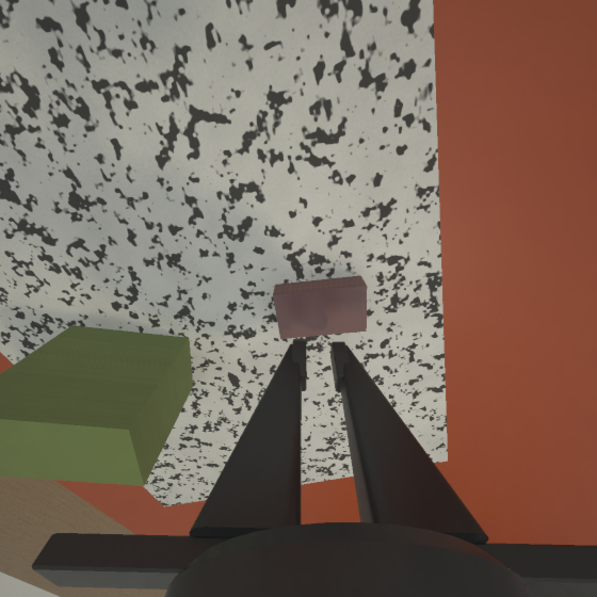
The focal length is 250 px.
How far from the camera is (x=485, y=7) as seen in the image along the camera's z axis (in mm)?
94

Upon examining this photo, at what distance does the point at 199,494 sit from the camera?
25.0cm

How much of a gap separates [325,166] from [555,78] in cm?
10.0

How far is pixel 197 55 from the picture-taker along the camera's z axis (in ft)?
0.327

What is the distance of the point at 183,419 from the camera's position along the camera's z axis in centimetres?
19.9

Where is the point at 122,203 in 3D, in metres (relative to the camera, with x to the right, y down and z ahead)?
(-0.089, -0.048, 0.125)

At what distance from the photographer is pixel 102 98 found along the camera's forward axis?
10.6cm

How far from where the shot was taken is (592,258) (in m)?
0.139

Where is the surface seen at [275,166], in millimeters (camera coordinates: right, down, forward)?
(-11, -62, 117)

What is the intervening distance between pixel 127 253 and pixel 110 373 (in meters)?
0.065

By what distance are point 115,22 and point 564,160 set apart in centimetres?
20.1

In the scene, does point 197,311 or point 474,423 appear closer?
point 197,311

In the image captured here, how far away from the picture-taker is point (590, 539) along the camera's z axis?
299 millimetres

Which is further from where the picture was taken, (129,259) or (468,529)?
(129,259)

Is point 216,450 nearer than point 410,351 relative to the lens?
No

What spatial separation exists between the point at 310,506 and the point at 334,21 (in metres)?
0.368

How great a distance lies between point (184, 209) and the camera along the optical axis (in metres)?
0.126
